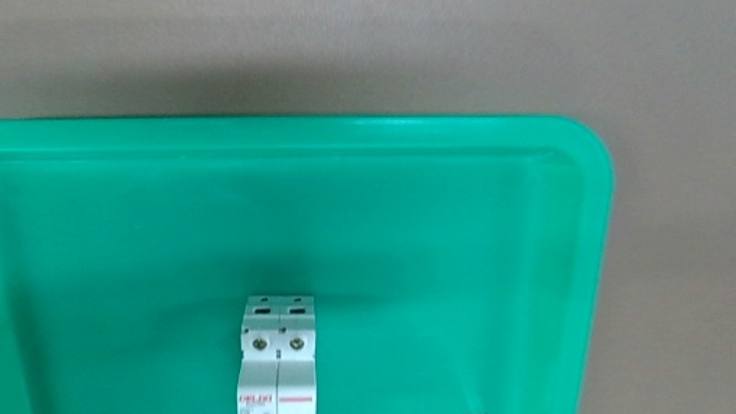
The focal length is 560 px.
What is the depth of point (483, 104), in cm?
27.9
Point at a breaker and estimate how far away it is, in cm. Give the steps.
Location: (279, 385)
Edge pixels: (237, 387), (315, 387)
Size in the image = 315 − 237 = 78 px
True size ≈ 3.5 cm
Distance from the camera = focal length × true size / size in the image = 560 × 3.5 / 78 = 25.1 cm
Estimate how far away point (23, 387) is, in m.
0.308
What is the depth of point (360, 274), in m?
0.303
